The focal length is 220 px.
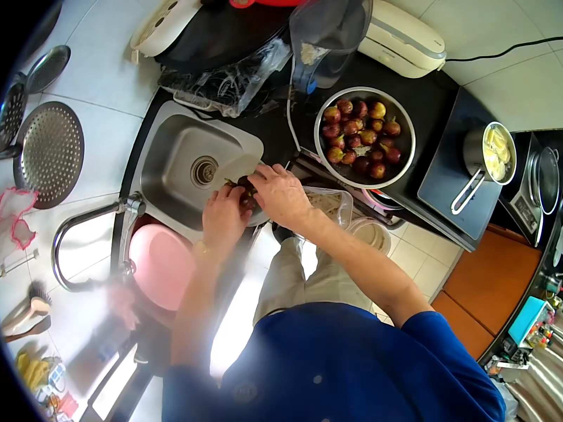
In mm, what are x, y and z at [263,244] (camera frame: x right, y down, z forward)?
(-115, 212, 1366)

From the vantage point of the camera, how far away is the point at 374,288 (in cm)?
33.6

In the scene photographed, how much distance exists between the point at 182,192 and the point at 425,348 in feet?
2.553

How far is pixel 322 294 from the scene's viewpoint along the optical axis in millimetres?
556

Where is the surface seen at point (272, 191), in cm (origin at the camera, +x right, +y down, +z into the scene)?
(-1.5, -3.4, 38.3)

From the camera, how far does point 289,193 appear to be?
38.8cm

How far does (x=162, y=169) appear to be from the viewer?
0.662 meters

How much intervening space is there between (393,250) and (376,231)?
20.4 cm

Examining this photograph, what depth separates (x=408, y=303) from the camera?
0.277m

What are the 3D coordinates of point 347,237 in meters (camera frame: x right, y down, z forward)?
(0.115, 0.046, 0.366)

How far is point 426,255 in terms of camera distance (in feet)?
4.482

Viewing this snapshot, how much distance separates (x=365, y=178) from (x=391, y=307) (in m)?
0.298

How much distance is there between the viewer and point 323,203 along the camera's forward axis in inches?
49.73

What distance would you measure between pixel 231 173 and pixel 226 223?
166 millimetres

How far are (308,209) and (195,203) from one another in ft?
1.500

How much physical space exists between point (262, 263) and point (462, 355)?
1.201 m

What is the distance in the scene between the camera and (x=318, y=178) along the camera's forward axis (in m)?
1.224

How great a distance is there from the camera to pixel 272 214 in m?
0.385
